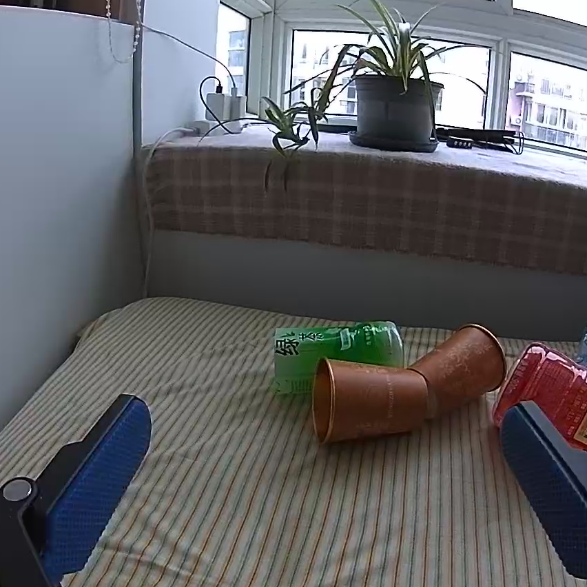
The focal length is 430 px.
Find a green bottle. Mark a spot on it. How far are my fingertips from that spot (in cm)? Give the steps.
Where the fingertips would meet: at (321, 393), depth ≈ 13.1 cm
Green bottle: at (372, 341), depth ≈ 37.6 cm
Ahead = object depth - fingertip depth = 37.6 - 13.1 = 24.5 cm
Right of the fingertips ≈ 4.5 cm
Down from the fingertips ≈ 1.8 cm
Total distance = sqrt(ahead^2 + right^2 + down^2) = sqrt(24.5^2 + 4.5^2 + 1.8^2) = 25.0 cm
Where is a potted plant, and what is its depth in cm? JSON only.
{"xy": [398, 96], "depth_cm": 59.3}
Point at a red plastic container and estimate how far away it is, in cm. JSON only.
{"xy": [574, 397], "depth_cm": 28.4}
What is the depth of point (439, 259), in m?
0.581
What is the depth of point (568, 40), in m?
1.007
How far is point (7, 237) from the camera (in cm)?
36.6
